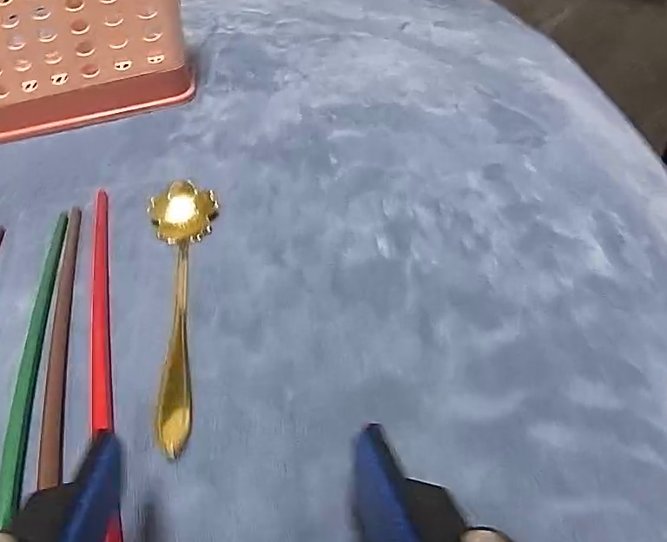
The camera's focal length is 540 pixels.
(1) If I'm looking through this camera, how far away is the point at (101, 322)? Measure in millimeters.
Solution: From the lens, the point at (101, 322) is about 179 millimetres away.
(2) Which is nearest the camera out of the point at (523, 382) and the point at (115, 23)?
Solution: Of the point at (523, 382) and the point at (115, 23), the lower depth value goes to the point at (523, 382).
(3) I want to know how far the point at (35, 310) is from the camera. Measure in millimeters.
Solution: Judging by eye, the point at (35, 310) is 181 millimetres from the camera.
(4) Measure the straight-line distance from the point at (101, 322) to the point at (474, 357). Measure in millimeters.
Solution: Taking depth into account, the point at (101, 322) and the point at (474, 357) are 132 millimetres apart.
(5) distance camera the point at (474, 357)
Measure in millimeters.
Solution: The estimated depth of the point at (474, 357) from the camera is 179 millimetres.
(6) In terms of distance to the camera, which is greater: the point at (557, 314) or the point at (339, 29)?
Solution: As for the point at (557, 314) and the point at (339, 29), the farther away is the point at (339, 29).
